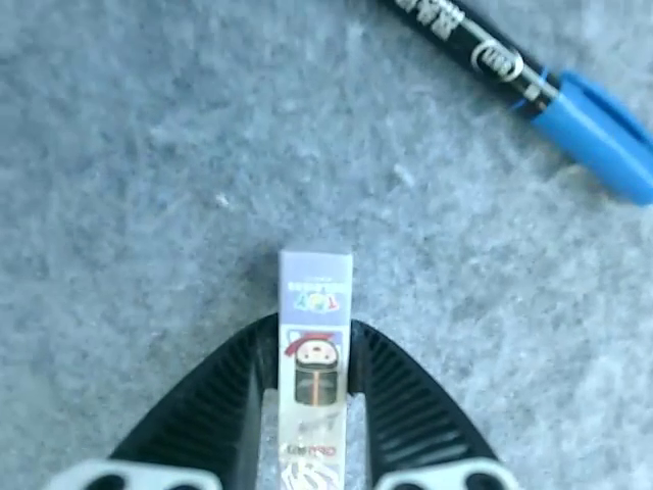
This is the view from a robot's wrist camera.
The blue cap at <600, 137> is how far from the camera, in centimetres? 11cm
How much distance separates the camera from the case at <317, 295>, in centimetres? 11cm
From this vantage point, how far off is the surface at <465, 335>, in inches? 5in
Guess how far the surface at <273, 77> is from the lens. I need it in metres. 0.11m
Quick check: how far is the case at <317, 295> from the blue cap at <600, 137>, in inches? 3in
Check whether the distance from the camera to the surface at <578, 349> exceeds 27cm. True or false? false
